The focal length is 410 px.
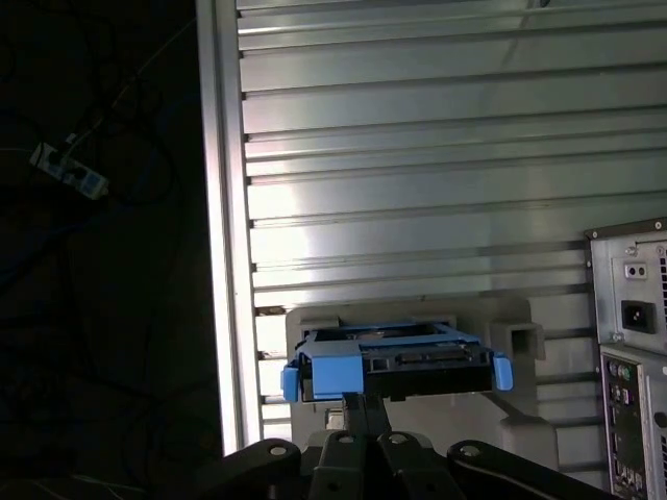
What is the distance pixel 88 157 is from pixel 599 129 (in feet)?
4.240

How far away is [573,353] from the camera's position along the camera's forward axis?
37.0 cm

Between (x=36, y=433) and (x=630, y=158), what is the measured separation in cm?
152.7

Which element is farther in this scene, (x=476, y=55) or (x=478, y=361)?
(x=476, y=55)

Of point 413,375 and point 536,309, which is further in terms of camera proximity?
point 536,309

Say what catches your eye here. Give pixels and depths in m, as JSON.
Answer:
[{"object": "pale grey holder", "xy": [511, 324], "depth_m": 0.334}, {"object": "disk", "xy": [401, 359], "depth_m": 0.218}]

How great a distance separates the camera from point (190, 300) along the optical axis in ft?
3.936

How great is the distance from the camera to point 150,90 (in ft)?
4.013

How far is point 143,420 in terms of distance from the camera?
1192 millimetres

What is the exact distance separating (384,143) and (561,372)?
0.263 meters

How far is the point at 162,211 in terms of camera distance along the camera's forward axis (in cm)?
120.9

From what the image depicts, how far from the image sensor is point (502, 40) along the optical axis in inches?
15.01

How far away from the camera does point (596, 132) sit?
378 millimetres

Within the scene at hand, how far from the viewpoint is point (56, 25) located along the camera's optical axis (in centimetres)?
122.6

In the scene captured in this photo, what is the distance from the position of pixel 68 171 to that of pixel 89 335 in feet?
1.599

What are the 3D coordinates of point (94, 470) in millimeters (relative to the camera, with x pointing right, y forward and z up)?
(-701, 1194, -630)

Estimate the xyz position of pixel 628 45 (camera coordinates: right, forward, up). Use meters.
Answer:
(0.275, 0.380, 0.196)

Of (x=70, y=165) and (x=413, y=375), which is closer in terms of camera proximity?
(x=413, y=375)
